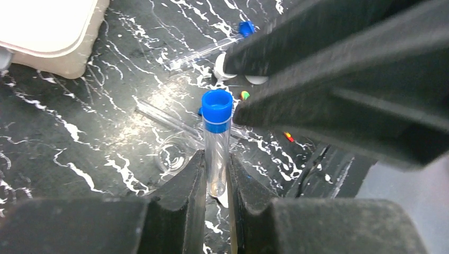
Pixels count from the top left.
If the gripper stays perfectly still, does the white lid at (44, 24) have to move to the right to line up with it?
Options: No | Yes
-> Yes
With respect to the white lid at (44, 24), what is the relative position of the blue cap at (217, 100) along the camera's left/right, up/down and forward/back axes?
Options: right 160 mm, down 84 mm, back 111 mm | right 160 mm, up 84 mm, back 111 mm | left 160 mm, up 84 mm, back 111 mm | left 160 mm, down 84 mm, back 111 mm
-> right 160 mm, down 84 mm, back 111 mm
